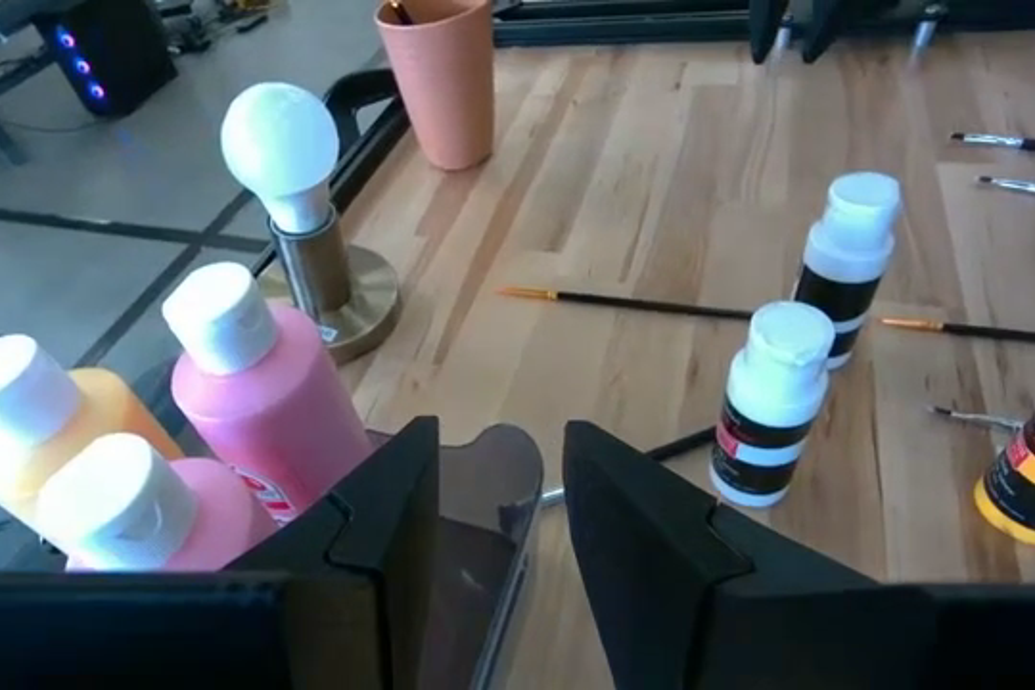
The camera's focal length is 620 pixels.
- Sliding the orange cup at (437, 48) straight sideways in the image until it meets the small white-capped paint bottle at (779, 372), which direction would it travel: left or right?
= right
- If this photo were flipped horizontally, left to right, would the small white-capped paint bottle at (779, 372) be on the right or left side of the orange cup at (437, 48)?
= left
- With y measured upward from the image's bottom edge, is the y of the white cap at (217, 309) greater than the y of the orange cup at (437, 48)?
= no
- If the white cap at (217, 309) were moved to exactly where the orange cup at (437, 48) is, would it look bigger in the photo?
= no
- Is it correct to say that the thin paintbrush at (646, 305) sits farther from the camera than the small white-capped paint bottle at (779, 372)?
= yes
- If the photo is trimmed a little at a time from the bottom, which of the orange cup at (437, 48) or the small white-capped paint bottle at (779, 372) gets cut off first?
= the small white-capped paint bottle
